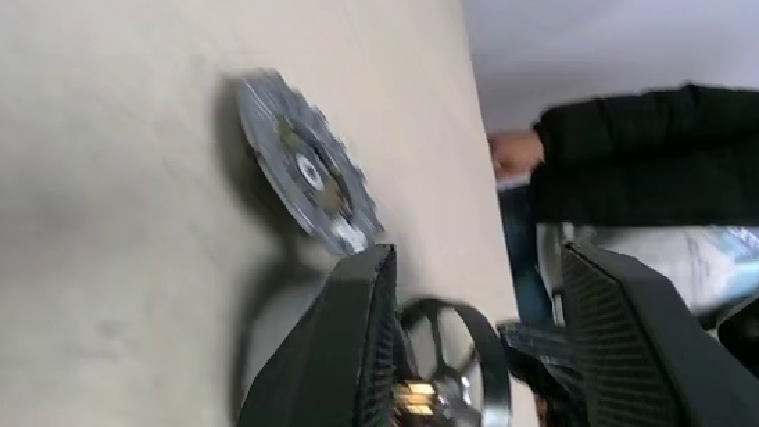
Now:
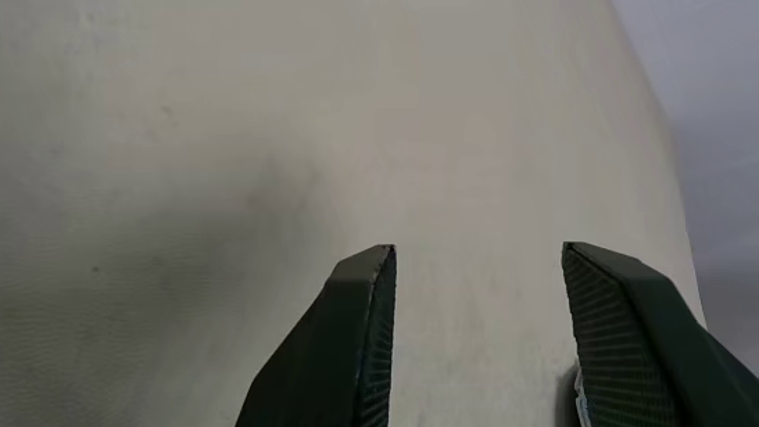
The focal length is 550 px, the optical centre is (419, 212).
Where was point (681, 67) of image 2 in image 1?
out of view
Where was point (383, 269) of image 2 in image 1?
on the gripper
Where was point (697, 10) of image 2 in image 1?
out of view
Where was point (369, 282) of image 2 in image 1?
on the gripper
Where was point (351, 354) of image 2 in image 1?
on the gripper
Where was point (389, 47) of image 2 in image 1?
out of view
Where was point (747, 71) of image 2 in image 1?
out of view
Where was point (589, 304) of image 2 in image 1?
on the gripper
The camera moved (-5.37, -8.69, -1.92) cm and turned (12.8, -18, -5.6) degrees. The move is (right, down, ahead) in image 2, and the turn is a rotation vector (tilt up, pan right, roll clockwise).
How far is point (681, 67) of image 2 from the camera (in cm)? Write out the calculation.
Same point in image 1: out of view, so can't triangulate
Estimated depth ≈ 78.5 cm
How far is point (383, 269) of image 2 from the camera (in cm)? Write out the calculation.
Same point in image 1: it moves with the camera, so can't triangulate
Estimated depth ≈ 9.7 cm
